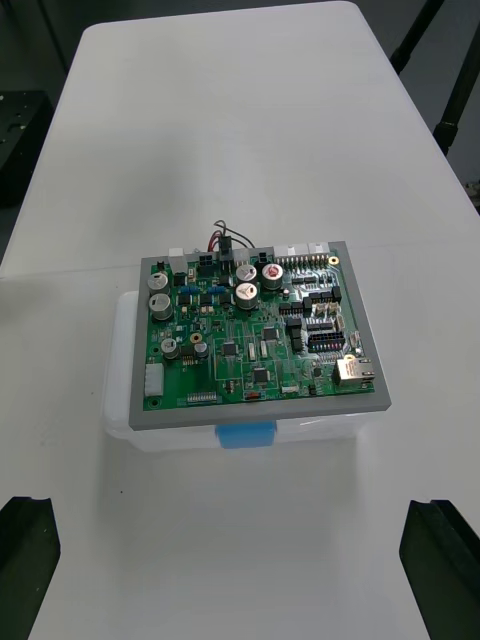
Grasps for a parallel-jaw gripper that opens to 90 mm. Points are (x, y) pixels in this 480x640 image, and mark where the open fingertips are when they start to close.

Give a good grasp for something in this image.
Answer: [[345, 346], [357, 399]]

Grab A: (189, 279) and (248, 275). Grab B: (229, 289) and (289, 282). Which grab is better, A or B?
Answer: B

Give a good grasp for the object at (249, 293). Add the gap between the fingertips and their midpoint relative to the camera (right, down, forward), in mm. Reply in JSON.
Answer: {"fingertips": [[222, 290], [295, 290]], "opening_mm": 61, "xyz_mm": [20, -26, 333]}

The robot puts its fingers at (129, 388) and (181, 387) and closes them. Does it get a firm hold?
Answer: Yes

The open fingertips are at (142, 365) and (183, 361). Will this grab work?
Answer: No

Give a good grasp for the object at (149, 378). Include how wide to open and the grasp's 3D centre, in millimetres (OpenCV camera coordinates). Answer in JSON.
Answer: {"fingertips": [[133, 382], [178, 380]], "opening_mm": 35, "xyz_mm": [-59, 46, 297]}

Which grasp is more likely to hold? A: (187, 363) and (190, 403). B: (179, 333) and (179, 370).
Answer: B

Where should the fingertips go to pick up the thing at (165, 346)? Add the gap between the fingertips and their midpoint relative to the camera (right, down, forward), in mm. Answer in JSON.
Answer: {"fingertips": [[186, 370], [187, 333]], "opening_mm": 33, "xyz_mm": [-37, 24, 308]}

